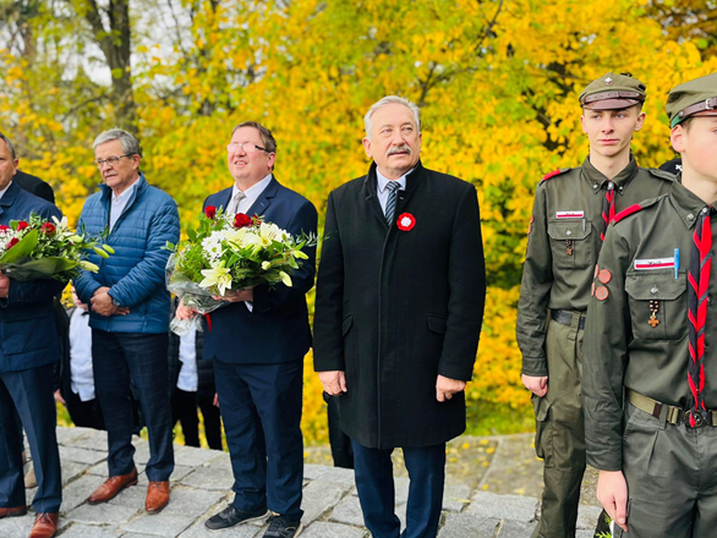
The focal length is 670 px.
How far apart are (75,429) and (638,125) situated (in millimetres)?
4952

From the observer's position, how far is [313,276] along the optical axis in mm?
3599

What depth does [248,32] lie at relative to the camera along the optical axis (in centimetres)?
772

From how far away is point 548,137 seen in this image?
698 cm

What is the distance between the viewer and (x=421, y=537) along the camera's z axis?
3184 mm

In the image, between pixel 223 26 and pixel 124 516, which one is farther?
pixel 223 26

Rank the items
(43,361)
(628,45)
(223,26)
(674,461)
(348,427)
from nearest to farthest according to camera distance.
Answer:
1. (674,461)
2. (348,427)
3. (43,361)
4. (628,45)
5. (223,26)

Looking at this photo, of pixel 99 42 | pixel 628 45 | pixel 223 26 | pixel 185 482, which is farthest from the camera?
pixel 99 42

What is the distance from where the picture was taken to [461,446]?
27.9 ft

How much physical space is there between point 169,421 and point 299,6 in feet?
16.6

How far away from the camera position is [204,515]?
4.06 m

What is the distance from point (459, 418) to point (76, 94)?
9169 millimetres

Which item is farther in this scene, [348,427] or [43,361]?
[43,361]

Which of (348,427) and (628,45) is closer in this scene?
(348,427)

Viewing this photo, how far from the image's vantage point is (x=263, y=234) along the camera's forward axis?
3.24 metres

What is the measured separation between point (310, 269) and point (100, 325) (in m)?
1.50

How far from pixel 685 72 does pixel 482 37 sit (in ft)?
6.45

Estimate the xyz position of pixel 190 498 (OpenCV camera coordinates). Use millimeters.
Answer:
(-1096, 1493, 4293)

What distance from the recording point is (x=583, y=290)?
2855 millimetres

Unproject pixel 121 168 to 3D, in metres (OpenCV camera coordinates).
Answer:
(-1.46, -0.62, 4.04)

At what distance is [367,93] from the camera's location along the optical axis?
7270 millimetres

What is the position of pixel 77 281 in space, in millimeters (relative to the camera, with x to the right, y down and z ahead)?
(-1742, 80, 4071)

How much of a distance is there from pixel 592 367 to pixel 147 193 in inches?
115
